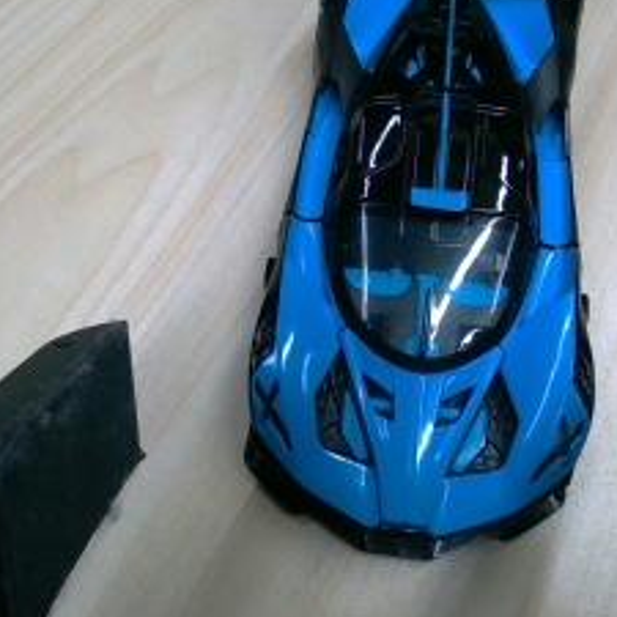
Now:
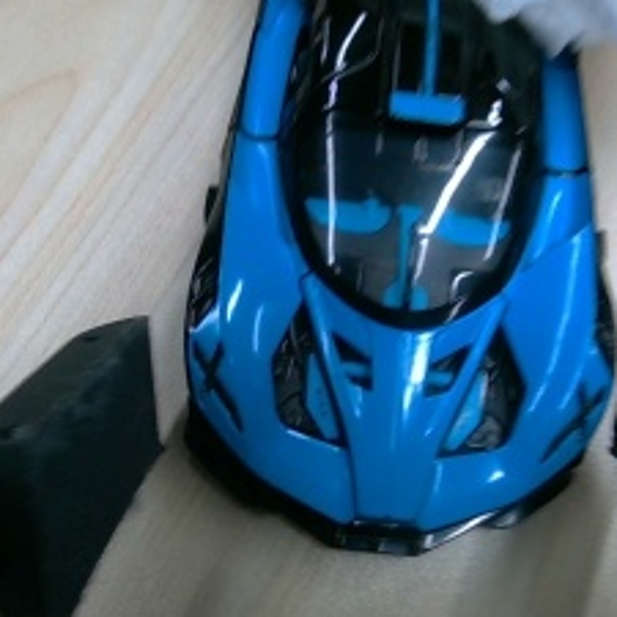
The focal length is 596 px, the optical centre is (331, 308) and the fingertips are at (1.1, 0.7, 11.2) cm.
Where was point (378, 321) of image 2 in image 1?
[400, 366]
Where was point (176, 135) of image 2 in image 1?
[238, 206]
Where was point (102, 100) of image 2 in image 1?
[179, 177]
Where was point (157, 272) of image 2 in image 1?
[222, 318]
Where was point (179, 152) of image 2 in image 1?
[241, 219]
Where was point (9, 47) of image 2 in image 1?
[106, 134]
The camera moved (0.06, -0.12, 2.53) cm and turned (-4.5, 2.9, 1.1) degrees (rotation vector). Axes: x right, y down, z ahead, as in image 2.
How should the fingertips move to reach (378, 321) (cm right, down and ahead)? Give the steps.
In image 1: (400, 366)
Lens distortion: small
Without the rotation = (400, 366) rotated by (4.5, -2.9, -1.1) degrees = (370, 318)
Disparity in x = 370 - 378 = -8 px, too small to triangulate
Estimated depth ≈ 9.0 cm
Right of the camera = (x - centre x) × depth / focal length = (378 - 331) × 9.0 / 596 = 0.7 cm
Down from the camera = (y - centre y) × depth / focal length = (321 - 308) × 9.0 / 596 = 0.2 cm
Offset = (right, down, depth) - fingertips = (0.7, 0.2, 9.0) - (1.1, 0.7, 11.2) = (-0.4, -0.5, -2.2) cm
Would closing now pinch that exact spot? maybe
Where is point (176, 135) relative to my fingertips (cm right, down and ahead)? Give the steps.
In image 1: (238, 206)
Lens distortion: small
Without the rotation = (238, 206) rotated by (4.5, -2.9, -1.1) degrees = (203, 158)
Disparity in x = 203 - 176 = 27 px
Pixels from centre = 203 - 331 = -128 px
Depth = (focal length × move right - pixels from centre × move ahead) / disparity = (596 × 0.06 - (-128) × 2.53) / 27 = (35.76 - (-323.84)) / 27 = 359.6 / 27 = 13.3 cm
Right of the camera = (x - centre x) × depth / focal length = (176 - 331) × 13.3 / 596 = -3.5 cm
Down from the camera = (y - centre y) × depth / focal length = (135 - 308) × 13.3 / 596 = -3.9 cm
Offset = (right, down, depth) - fingertips = (-3.5, -3.9, 13.3) - (1.1, 0.7, 11.2) = (-4.6, -4.6, 2.1) cm
Would closing now pinch that exact spot? no
